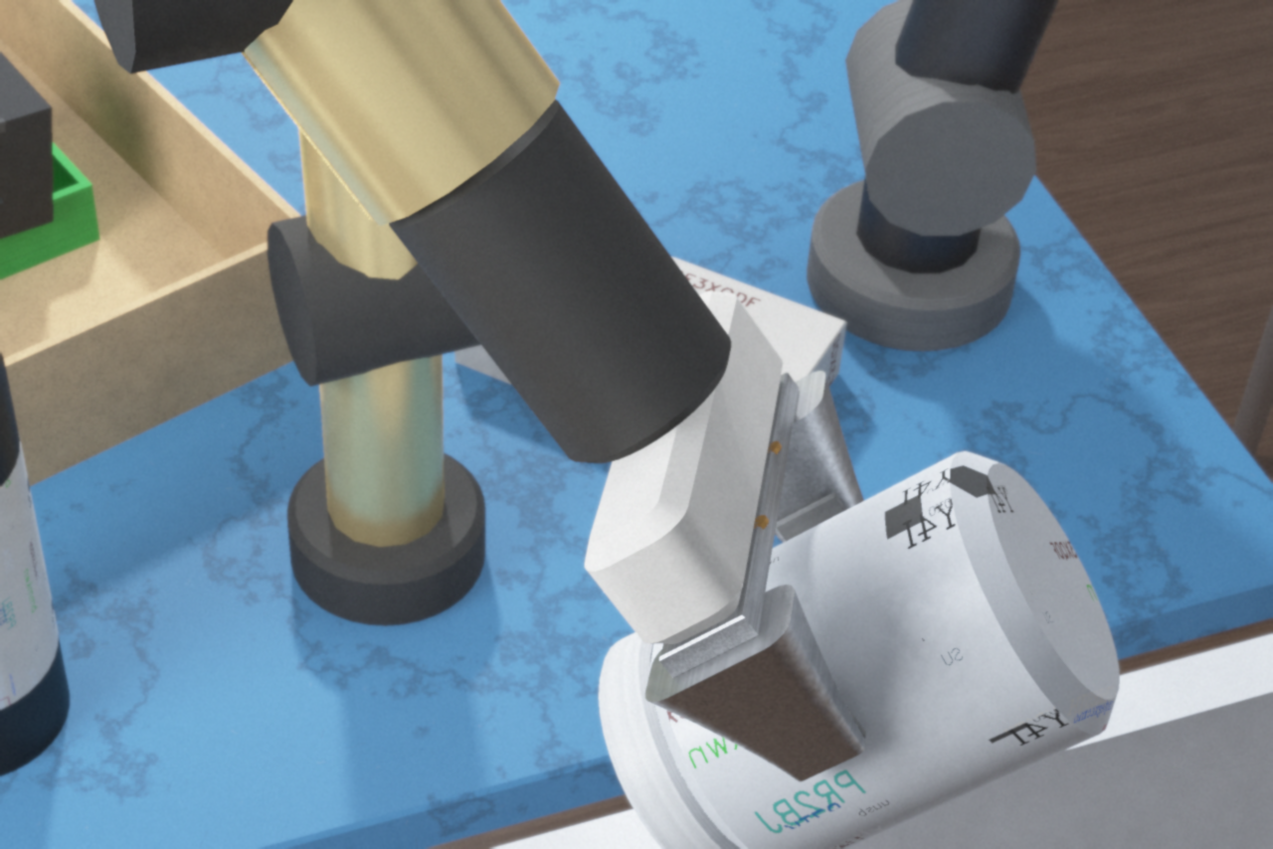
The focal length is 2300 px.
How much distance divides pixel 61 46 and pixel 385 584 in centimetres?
40.9

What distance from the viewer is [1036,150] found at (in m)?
2.58

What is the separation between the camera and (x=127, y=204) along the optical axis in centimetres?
118.3

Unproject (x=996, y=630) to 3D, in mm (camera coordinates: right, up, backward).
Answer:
(78, -45, -496)

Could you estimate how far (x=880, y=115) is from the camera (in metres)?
1.06

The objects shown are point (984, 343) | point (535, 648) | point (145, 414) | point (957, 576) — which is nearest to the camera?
point (957, 576)

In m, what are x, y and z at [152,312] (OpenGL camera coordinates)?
(-0.216, 0.050, -1.029)

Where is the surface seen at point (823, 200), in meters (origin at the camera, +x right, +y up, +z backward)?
(0.099, 0.119, -1.218)

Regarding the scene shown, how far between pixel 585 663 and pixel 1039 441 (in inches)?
10.19

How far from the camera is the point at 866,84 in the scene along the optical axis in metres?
1.08

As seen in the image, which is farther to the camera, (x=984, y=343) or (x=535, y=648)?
(x=984, y=343)

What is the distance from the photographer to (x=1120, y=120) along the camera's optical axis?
2.63 meters

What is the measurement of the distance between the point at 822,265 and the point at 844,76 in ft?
0.67

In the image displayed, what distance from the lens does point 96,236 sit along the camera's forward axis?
1.16 metres

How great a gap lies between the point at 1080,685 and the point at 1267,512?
0.60 m

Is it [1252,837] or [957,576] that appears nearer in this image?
[957,576]

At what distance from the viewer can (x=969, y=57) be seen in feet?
3.40

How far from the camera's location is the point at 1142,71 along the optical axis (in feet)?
8.86

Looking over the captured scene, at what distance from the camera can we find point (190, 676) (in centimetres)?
96.9

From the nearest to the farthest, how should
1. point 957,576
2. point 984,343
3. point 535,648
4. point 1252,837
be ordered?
1. point 957,576
2. point 1252,837
3. point 535,648
4. point 984,343

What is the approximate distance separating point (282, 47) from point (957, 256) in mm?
698

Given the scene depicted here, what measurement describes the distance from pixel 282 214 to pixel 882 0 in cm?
44.4

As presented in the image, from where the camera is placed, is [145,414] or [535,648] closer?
[535,648]
